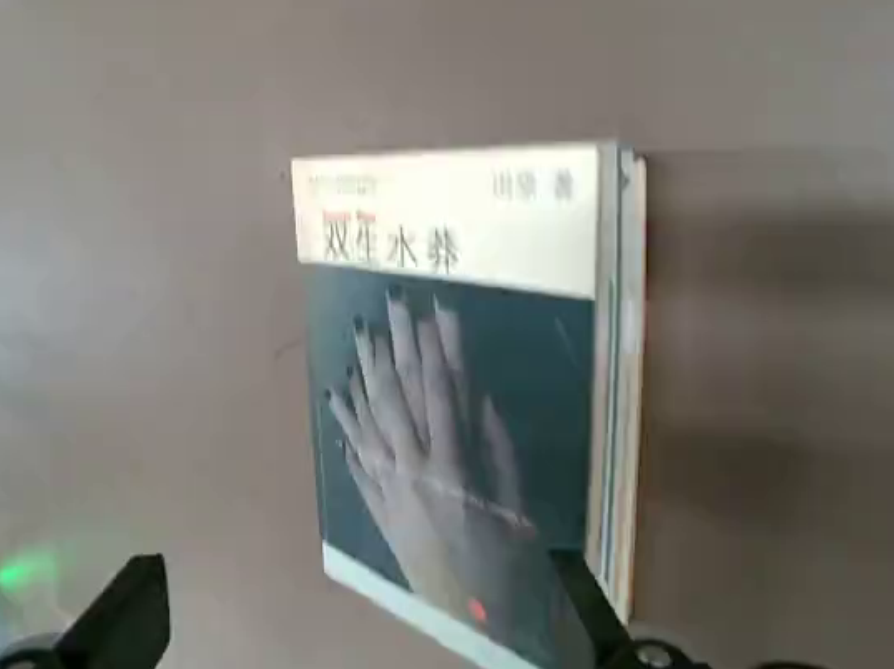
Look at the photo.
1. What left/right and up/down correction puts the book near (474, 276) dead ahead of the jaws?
Right: 3.8cm / up: 6.4cm.
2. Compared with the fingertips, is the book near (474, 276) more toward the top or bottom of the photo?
Top.
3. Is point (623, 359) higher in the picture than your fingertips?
Yes.
